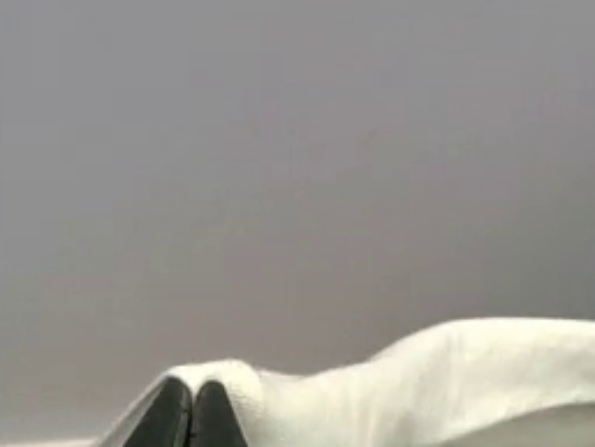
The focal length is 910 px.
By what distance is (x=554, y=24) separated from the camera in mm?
625

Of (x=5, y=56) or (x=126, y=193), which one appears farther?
(x=126, y=193)

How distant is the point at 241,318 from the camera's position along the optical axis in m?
0.71

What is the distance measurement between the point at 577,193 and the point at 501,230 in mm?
73

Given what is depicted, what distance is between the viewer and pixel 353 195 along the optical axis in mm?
663

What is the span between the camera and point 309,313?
29.25 inches

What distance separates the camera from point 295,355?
78.1 cm

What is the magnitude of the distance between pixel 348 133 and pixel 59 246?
0.20 meters

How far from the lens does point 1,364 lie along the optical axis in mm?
631

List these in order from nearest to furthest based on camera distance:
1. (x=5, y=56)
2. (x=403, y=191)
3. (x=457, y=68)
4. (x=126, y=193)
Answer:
1. (x=5, y=56)
2. (x=126, y=193)
3. (x=457, y=68)
4. (x=403, y=191)

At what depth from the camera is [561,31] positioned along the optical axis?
0.63 metres

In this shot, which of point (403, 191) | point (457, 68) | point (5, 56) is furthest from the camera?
point (403, 191)

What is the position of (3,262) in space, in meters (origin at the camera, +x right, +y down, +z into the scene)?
(-0.187, 0.025, 0.564)

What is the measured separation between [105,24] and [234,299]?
273 millimetres

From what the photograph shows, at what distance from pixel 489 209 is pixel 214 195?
254 millimetres

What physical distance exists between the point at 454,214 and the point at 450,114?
111 mm

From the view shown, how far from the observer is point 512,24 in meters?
0.61

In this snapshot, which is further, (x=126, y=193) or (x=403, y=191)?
(x=403, y=191)

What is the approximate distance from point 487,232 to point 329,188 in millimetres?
184

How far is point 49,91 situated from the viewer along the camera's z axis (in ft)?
1.61

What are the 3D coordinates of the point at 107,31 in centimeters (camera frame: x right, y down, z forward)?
(-10.1, -10.2, 48.3)

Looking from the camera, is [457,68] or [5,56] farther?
[457,68]

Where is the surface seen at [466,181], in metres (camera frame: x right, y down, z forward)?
(0.127, -0.031, 0.705)
